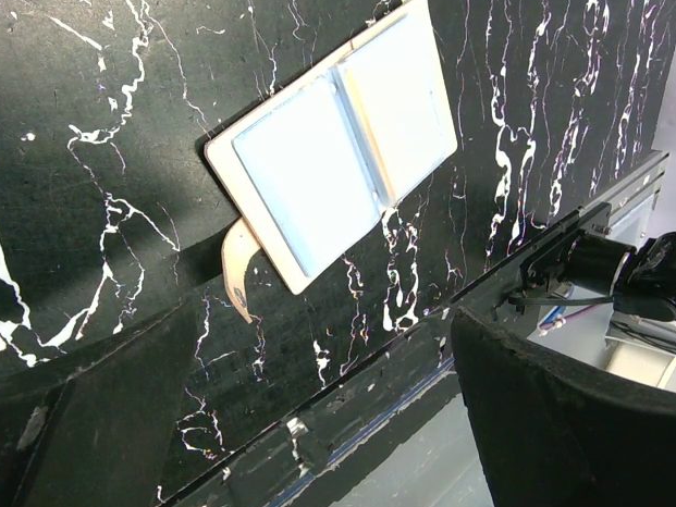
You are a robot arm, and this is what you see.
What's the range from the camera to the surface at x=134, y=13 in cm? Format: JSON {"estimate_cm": 16}
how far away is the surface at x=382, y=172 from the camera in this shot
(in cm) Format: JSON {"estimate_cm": 26}
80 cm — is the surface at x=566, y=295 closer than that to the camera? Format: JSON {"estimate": true}
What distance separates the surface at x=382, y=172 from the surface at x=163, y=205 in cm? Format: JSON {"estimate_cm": 13}
